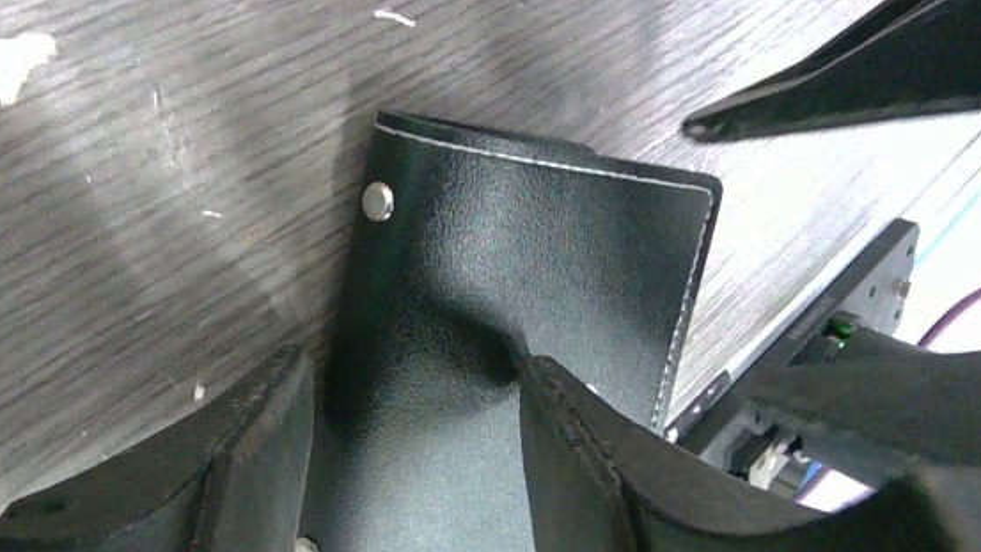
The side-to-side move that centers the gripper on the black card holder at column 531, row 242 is 2.3 centimetres to the right.
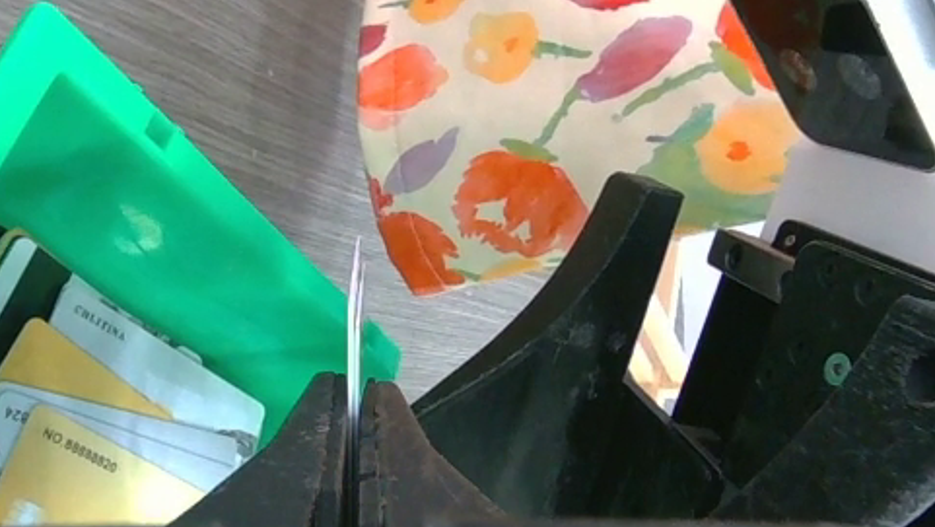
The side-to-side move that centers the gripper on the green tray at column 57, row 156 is 6.6 centimetres to the left.
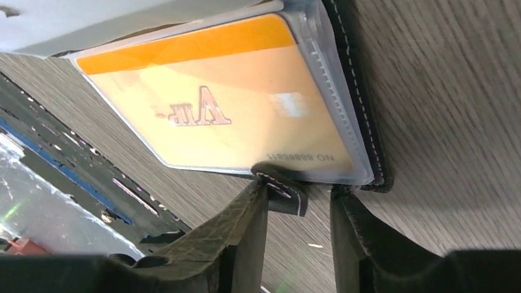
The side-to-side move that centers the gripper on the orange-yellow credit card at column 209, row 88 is 2.5 centimetres to the left.
